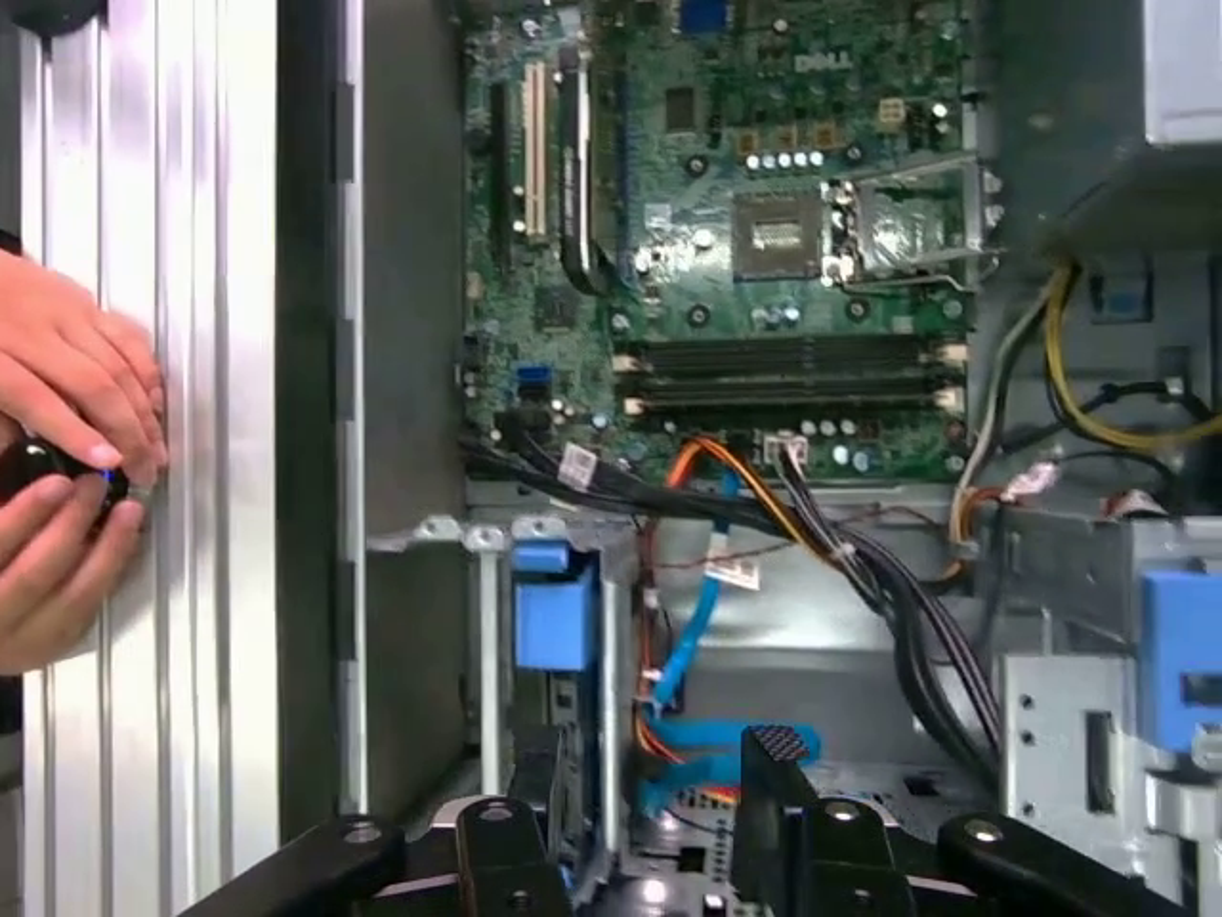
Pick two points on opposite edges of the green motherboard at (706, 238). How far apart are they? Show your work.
Actual span ≈ 24.5 cm
Edges: (468, 236), (978, 242)
Span in pixels = √((978 − 468)² + (242 − 236)²) = 510 px
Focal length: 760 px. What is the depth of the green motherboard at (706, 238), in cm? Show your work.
Depth = focal length × actual span / span in pixels = 760 × 24.5 / 510 = 36.5 cm
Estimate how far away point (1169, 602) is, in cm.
19.8
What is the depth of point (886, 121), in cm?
35.5
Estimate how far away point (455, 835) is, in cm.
10.9
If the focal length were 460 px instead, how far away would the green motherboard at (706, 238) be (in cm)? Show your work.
Depth = focal length × actual span / span in pixels = 460 × 24.5 / 510 = 22.1 cm
